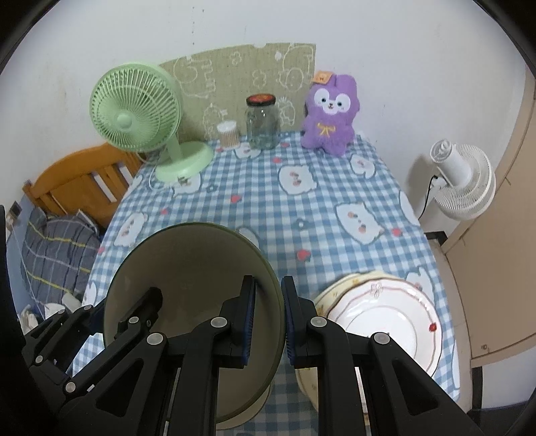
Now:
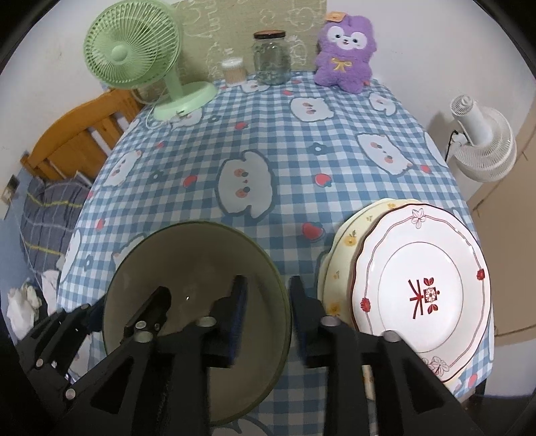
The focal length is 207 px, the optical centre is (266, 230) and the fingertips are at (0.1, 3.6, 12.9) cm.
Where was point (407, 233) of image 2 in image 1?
[366, 302]
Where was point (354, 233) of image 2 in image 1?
[322, 307]
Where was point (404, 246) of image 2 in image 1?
[363, 312]
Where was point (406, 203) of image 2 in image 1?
[368, 278]
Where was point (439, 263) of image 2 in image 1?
[395, 321]
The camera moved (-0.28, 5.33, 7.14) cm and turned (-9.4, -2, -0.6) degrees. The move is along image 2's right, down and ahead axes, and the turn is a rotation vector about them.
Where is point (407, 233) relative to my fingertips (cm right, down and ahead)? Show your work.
In image 1: (366, 302)
Lens distortion: too large to triangulate
Depth by eye ≈ 17.0 cm
Right of the camera ≈ 13.9 cm
Down from the camera ≈ 0.3 cm
From the fingertips = (right, down, depth) − fingertips = (13.9, 0.3, 17.0) − (0.1, 3.6, 12.9) = (13.8, -3.3, 4.1) cm
If I closed now, would that point be between the fingertips? no
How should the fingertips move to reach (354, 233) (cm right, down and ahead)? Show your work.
In image 1: (322, 307)
Lens distortion: too large to triangulate
Depth by eye ≈ 17.6 cm
Right of the camera ≈ 8.0 cm
Down from the camera ≈ 0.3 cm
From the fingertips = (right, down, depth) − fingertips = (8.0, 0.3, 17.6) − (0.1, 3.6, 12.9) = (7.9, -3.3, 4.7) cm
If I closed now, would that point be between the fingertips? no
